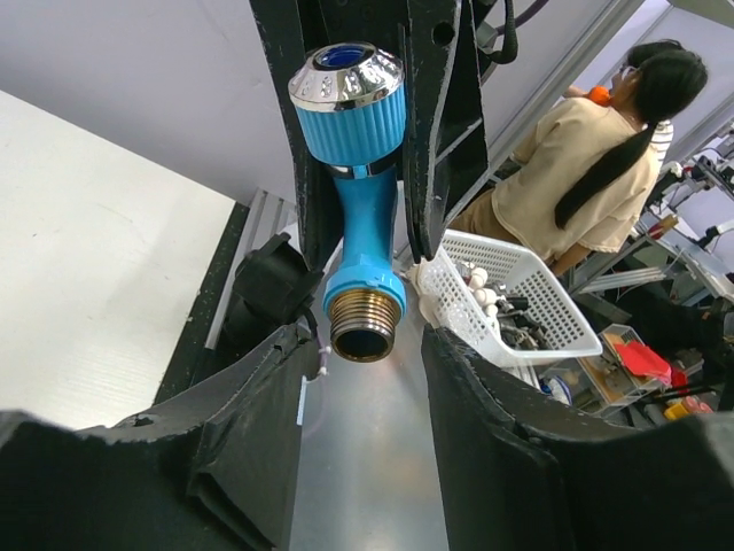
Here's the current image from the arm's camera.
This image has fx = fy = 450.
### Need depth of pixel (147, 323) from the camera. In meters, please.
0.484 m.

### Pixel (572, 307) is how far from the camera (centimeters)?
Roughly 89.4 cm.

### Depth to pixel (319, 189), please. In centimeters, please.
Around 16.4 cm.

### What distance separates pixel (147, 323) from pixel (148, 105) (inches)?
Around 13.1 in, point to point.

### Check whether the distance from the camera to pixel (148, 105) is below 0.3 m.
no

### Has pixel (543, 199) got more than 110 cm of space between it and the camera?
yes

